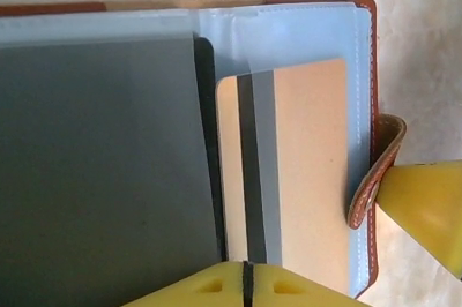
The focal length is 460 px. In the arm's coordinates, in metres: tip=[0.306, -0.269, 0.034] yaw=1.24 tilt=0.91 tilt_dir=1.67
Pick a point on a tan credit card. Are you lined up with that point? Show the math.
Tan credit card: at (310, 170)
Where the gripper would land if lowered straight down: (211, 271)
Error right in the picture ≈ 0.041 m
Error up in the picture ≈ 0.016 m
Picture right, in the arm's axes = (cos(yaw), sin(yaw)) = (cos(1.24), sin(1.24)) = (0.325, 0.946)
Picture up, in the arm's axes = (-sin(yaw), cos(yaw)) = (-0.946, 0.325)
Move = error right * picture right + error up * picture up = 0.041 * (0.325, 0.946) + 0.016 * (-0.946, 0.325) = (-0.002, 0.044) m
New position = tip + move = (0.306, -0.269) + (-0.002, 0.044) = (0.304, -0.225) m
Distance to move = sqrt((-0.002)^2 + 0.044^2) = 0.044 m
Lined up (within 0.02 m)? 0.044 >= 0.02, so no
